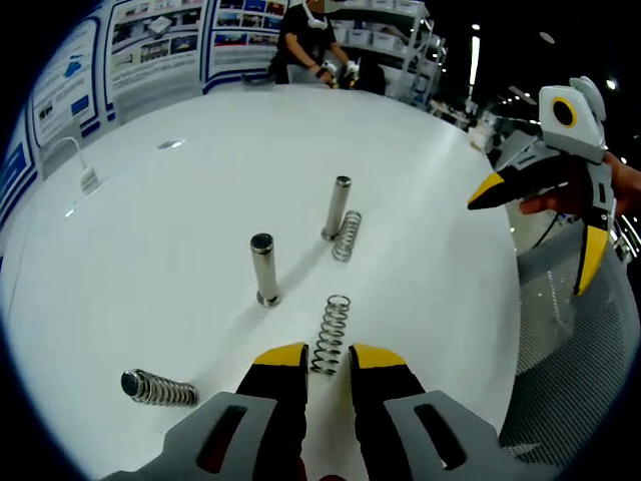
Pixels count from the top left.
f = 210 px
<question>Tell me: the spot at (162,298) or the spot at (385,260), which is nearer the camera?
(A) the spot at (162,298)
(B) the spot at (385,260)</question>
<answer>A</answer>
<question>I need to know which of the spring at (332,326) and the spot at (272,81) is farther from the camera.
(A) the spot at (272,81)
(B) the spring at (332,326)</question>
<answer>A</answer>
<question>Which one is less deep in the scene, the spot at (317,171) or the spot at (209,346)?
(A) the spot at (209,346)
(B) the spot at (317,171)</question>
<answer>A</answer>
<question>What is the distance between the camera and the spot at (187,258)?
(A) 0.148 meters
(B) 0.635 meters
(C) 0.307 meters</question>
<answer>A</answer>
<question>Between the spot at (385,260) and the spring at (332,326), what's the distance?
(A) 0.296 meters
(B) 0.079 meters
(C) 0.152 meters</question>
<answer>B</answer>
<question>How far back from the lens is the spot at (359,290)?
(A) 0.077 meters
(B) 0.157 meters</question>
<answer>B</answer>
